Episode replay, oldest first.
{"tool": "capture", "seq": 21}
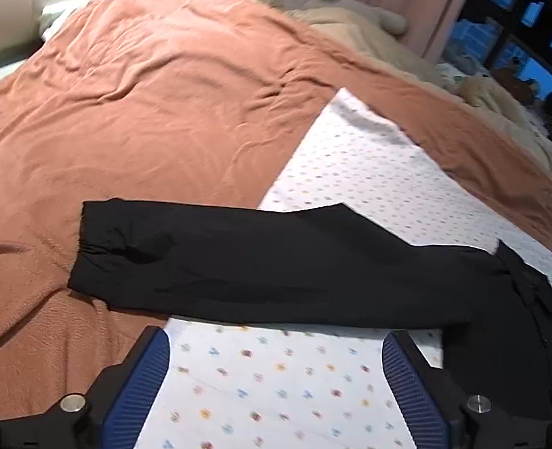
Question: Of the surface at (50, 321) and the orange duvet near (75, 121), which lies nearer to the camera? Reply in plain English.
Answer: I'd say the surface at (50, 321).

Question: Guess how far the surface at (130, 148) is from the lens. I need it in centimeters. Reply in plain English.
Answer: It's about 40.3 cm away.

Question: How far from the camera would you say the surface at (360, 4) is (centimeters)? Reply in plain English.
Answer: It's about 119.7 cm away.

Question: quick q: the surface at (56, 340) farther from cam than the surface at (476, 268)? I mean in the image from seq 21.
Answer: no

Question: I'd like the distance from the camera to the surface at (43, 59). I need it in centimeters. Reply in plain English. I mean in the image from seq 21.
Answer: It's about 45.4 cm away.

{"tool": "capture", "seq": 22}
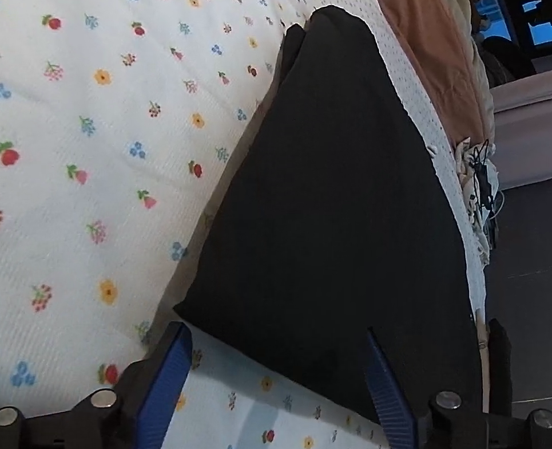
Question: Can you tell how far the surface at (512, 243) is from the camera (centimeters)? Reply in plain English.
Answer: I'd say 165.4 cm.

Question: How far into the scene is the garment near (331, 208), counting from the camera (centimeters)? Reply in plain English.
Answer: It's about 18.0 cm away.

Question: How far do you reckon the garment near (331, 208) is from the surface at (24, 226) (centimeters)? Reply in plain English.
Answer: My estimate is 14.2 cm.

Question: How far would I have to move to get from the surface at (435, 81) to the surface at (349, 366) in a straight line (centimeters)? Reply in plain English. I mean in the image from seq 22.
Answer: Straight line: 85.2 cm.

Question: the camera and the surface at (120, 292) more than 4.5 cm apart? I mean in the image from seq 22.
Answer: yes

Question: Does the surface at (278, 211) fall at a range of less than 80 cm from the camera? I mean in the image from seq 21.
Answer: yes

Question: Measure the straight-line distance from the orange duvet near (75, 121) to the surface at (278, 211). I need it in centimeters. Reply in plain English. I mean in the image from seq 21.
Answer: Roughly 29.5 cm in a straight line.

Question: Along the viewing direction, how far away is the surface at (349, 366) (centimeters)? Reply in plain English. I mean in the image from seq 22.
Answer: I'd estimate 16.3 cm.

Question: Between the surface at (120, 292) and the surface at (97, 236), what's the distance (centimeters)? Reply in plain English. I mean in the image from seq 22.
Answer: That's roughly 1.8 cm.

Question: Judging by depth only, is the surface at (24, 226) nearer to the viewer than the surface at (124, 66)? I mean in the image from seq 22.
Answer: yes

